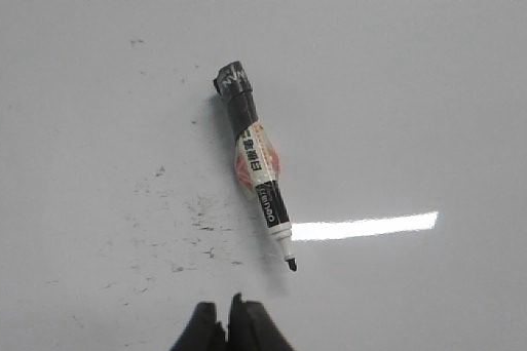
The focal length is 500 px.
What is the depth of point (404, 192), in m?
0.340
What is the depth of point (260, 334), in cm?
10.3
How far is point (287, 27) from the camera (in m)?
0.349
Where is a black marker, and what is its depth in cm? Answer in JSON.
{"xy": [257, 159], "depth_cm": 31.8}
